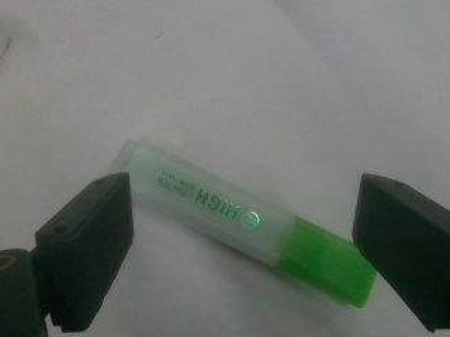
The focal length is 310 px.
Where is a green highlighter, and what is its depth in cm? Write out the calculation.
Pixel: (238, 219)
Edge pixels: (116, 157), (370, 284)
Span in pixels = √((370 − 116)² + (284 − 157)²) = 284 px
Physical span ≈ 12.4 cm
Distance from the camera = focal length × physical span / span in pixels = 310 × 12.4 / 284 = 13.5 cm
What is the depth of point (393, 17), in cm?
16.6
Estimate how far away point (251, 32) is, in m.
0.162
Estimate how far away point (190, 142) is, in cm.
14.8
